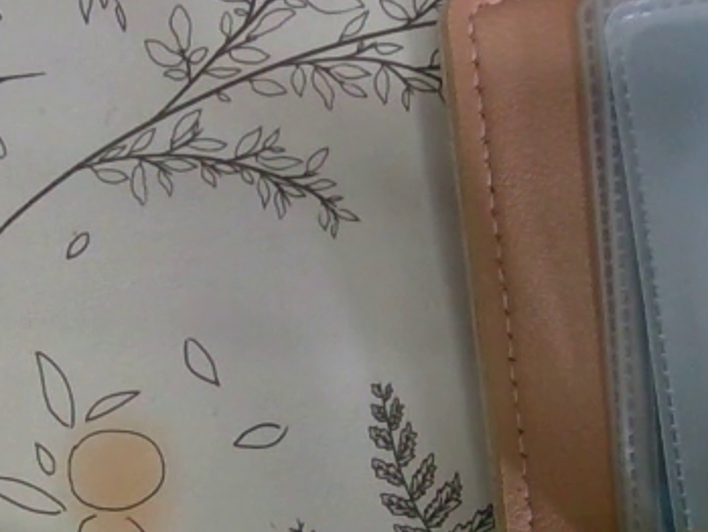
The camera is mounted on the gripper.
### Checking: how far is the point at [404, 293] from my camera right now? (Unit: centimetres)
Somewhere near 10.3 centimetres.

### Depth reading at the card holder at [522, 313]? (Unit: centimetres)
About 10.4 centimetres.

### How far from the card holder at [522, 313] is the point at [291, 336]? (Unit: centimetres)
Roughly 3.0 centimetres.

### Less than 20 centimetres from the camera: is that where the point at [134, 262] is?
yes

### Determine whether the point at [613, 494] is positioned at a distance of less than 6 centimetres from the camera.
no

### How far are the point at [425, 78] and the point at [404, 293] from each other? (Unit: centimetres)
They're about 2.8 centimetres apart.

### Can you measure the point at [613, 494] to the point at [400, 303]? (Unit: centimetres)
Somewhere around 3.6 centimetres.

